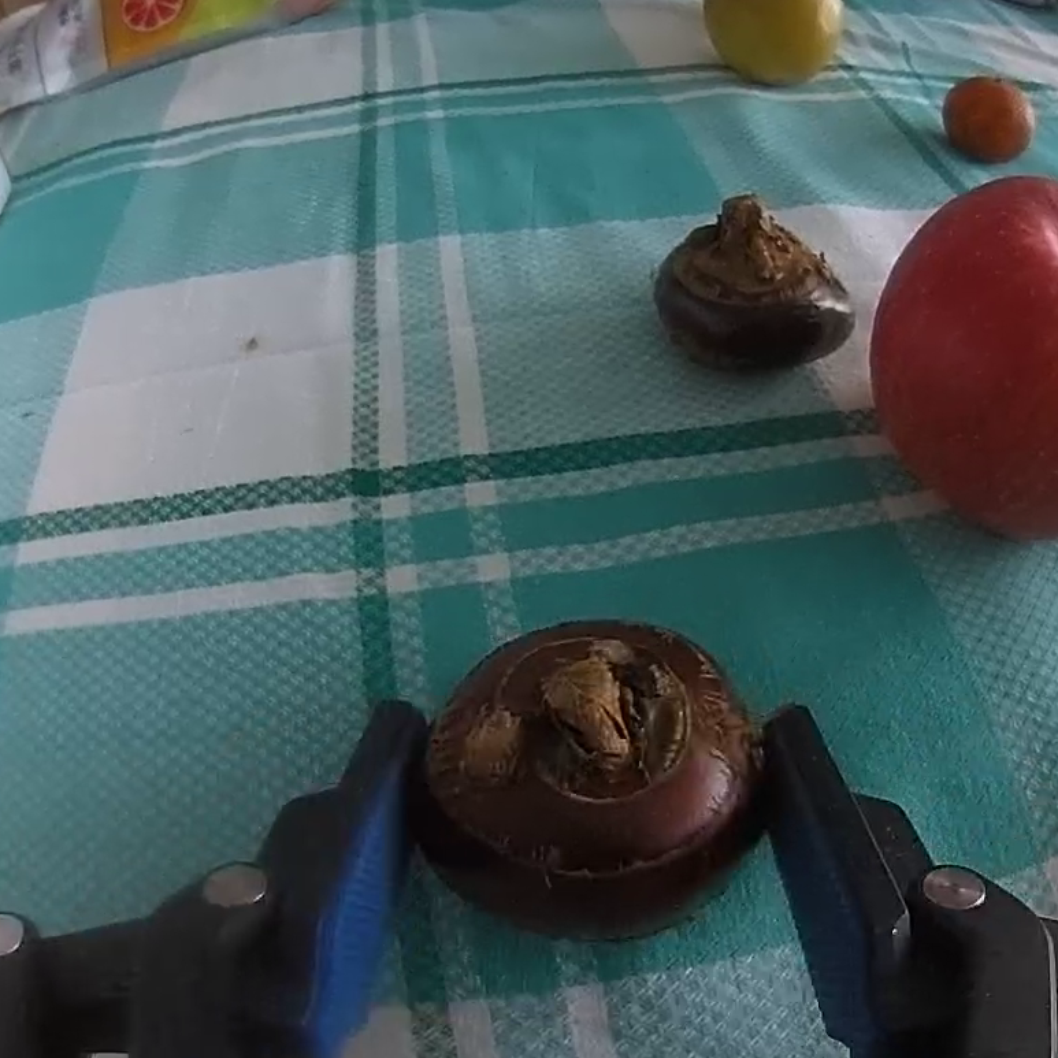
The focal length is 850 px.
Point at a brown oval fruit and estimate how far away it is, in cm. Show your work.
Position in the image: (586, 795)
Edge pixels: (426, 780), (754, 780)
Apparent span = 754 - 426 = 328 px
True span ≈ 4.0 cm
Depth = focal length * true span / apparent span = 850 * 4.0 / 328 = 10.4 cm
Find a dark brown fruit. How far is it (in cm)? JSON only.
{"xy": [746, 294], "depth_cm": 16.2}
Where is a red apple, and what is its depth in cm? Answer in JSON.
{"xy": [1035, 331], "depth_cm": 11.8}
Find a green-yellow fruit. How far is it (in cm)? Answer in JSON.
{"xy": [769, 4], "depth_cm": 24.4}
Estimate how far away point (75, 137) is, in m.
0.260
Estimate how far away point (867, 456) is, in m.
0.166
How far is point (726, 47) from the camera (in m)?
0.261
